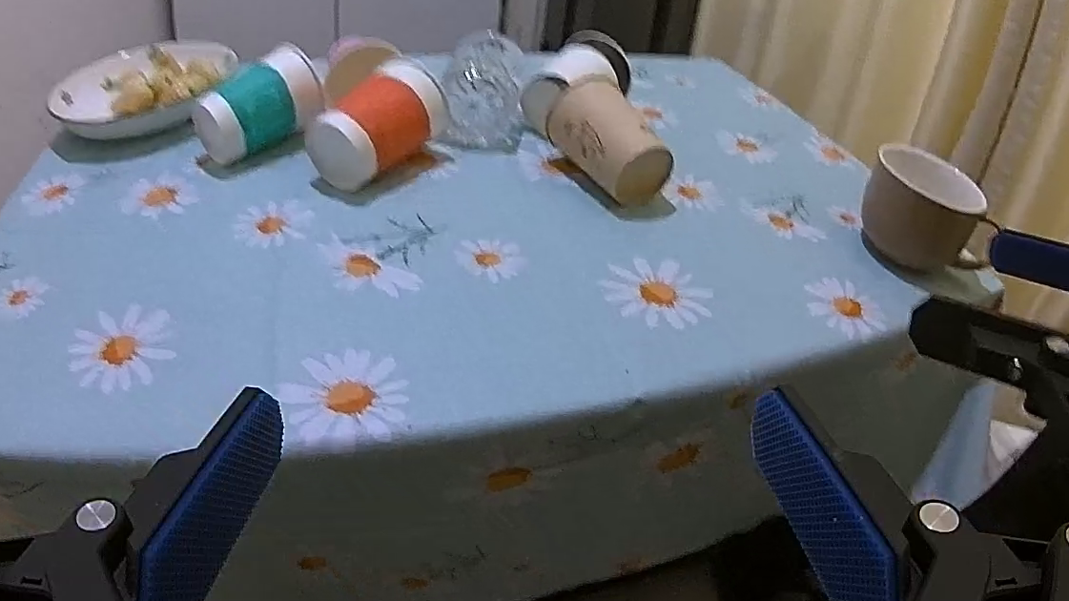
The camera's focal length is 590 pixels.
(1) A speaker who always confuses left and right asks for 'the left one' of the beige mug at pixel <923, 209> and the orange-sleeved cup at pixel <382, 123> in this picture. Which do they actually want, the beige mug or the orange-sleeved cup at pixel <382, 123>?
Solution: the beige mug
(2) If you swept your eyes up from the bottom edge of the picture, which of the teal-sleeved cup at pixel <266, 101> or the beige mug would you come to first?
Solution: the beige mug
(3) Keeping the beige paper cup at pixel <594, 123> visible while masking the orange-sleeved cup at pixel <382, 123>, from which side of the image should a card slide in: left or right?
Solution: left
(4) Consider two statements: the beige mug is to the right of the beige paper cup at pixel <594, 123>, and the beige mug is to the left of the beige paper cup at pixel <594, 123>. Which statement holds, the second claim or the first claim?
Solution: the first claim
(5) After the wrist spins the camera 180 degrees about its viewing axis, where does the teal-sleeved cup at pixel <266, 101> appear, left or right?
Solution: right
